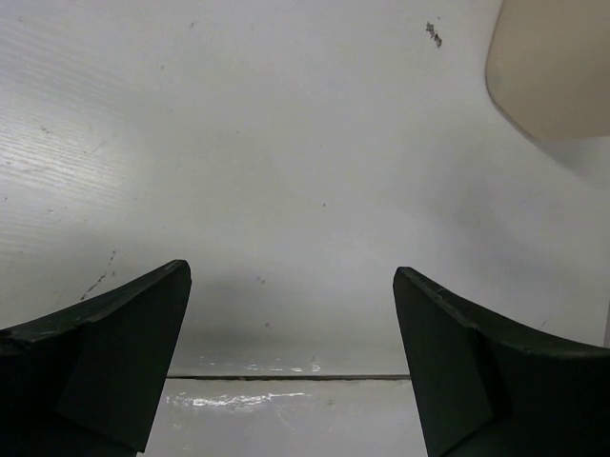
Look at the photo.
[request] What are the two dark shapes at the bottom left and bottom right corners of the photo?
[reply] The gripper's fingers
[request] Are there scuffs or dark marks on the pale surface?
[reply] Yes, the pale surface has several dark marks and scuffs.
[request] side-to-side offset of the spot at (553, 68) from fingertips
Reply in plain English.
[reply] Around 27.1 cm right.
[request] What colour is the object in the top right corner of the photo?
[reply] Beige or tan
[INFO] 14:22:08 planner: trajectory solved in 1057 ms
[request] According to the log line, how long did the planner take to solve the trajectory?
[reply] The planner took 1057 ms to solve the trajectory.
